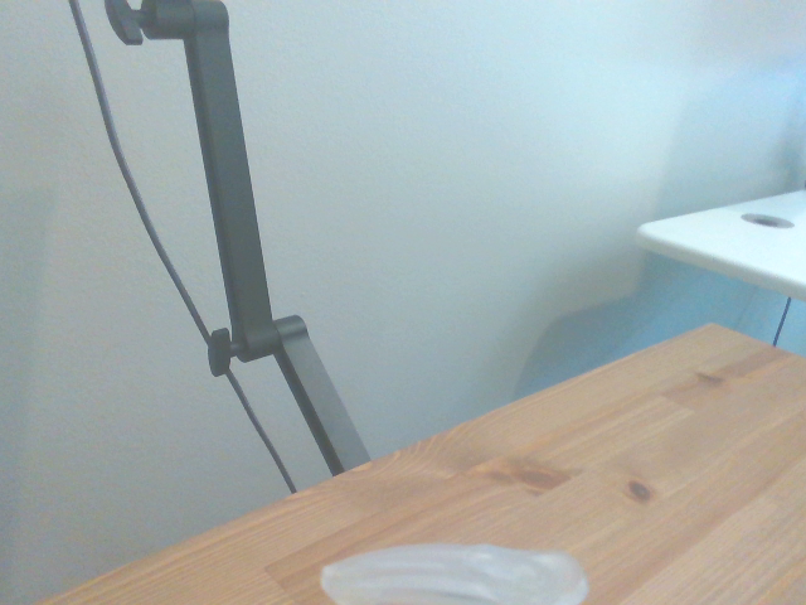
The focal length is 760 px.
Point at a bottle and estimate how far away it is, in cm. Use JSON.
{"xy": [454, 577], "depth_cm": 39.3}
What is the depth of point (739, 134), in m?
1.178
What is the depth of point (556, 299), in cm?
107.0
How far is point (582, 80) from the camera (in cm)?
92.5
